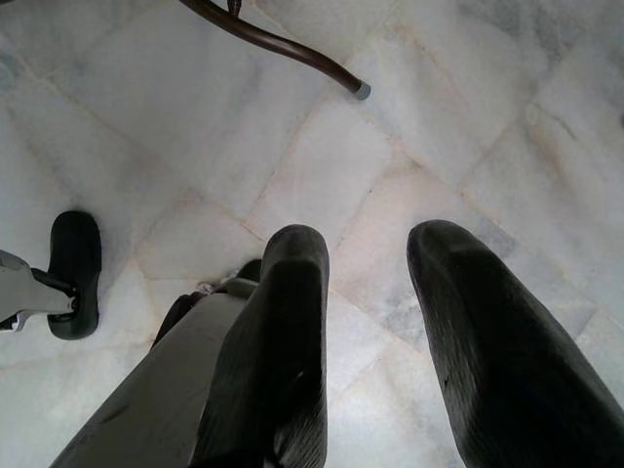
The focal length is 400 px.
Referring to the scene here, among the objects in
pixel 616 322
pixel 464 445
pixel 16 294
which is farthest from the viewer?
pixel 616 322

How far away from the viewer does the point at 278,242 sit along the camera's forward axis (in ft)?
0.32

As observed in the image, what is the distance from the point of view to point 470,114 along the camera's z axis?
644 mm

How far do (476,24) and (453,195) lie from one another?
288 mm

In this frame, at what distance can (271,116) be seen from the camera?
0.63 m

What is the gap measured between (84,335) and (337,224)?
42.1 centimetres

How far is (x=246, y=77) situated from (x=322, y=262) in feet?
1.99

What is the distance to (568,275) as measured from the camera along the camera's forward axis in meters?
0.67

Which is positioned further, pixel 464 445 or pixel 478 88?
pixel 478 88

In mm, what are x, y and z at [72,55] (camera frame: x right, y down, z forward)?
(-370, -270, 612)

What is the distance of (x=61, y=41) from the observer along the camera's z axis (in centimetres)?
61.0

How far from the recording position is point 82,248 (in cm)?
58.0

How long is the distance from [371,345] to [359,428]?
0.448ft

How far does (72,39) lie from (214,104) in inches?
9.28

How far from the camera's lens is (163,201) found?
61.5 centimetres

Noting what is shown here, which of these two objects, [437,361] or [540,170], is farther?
[540,170]

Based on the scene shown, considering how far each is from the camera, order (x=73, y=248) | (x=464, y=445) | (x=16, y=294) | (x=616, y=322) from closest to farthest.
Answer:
1. (x=464, y=445)
2. (x=16, y=294)
3. (x=73, y=248)
4. (x=616, y=322)

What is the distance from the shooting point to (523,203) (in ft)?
2.14

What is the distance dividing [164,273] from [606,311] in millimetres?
737

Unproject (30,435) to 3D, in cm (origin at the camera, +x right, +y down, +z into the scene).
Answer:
(-43.3, 31.8, 61.2)

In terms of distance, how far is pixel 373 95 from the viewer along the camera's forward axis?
0.64 metres

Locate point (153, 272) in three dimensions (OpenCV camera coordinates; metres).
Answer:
(-0.245, 0.067, 0.615)

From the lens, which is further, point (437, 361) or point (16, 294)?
point (16, 294)
